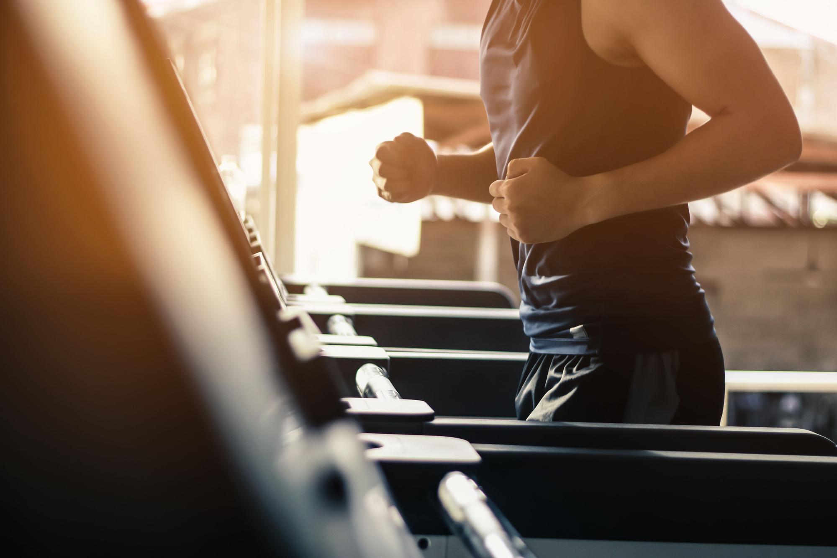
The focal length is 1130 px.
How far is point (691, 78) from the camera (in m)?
1.210
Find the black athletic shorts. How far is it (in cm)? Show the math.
Position in the image: (625, 387)
Endpoints: (518, 390), (722, 384)
Size in the image = sqrt((722 - 518)^2 + (390 - 384)^2) = 204 px
Real size: about 25.0 cm
Distance from the camera = focal length * real size / size in the image = 1130 * 25.0 / 204 = 138.5 cm
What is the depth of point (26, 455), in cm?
84.4
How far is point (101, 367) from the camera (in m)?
0.841
